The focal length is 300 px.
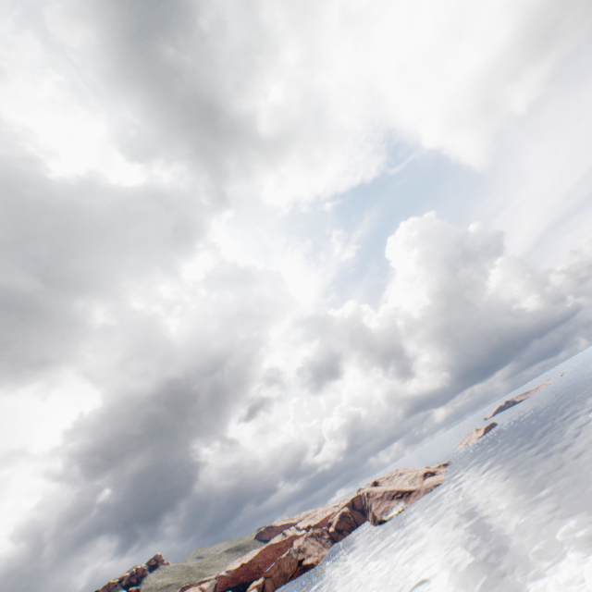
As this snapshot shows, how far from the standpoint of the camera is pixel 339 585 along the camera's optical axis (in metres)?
68.7

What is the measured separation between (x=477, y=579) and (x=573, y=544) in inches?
502

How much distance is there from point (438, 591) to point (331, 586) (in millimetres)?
42363

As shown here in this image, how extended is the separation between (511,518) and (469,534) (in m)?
8.39

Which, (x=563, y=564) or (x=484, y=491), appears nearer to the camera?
(x=563, y=564)

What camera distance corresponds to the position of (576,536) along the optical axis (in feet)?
117

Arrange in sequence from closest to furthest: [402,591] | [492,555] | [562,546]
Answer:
[562,546] → [492,555] → [402,591]

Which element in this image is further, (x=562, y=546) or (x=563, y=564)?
(x=562, y=546)

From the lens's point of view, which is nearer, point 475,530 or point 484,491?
point 475,530

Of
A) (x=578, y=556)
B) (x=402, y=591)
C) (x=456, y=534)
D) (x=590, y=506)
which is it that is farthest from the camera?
(x=456, y=534)

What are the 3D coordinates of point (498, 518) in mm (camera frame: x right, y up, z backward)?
(36232, -39880, -53062)

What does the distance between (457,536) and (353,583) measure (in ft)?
86.7

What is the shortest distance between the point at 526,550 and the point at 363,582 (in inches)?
1536

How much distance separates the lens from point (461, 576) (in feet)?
138

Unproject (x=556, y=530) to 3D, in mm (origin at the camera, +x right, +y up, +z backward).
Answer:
(34473, -31044, -39188)

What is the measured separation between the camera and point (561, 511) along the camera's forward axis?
42719mm

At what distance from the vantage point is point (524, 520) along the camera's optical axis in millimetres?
46719

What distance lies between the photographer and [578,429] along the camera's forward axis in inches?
2928

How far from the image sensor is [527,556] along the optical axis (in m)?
37.6

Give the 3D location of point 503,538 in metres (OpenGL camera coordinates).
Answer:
(31.72, -37.09, -45.22)

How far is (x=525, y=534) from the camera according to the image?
42.8 metres

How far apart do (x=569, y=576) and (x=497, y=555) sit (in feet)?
46.2
